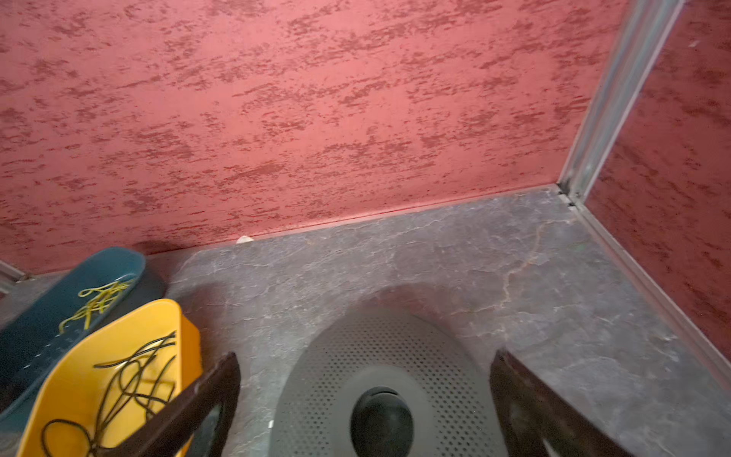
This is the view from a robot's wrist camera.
### From the wrist camera view, how far is the dark grey perforated spool from the fingertips?
A) 180 millimeters B) 393 millimeters
A

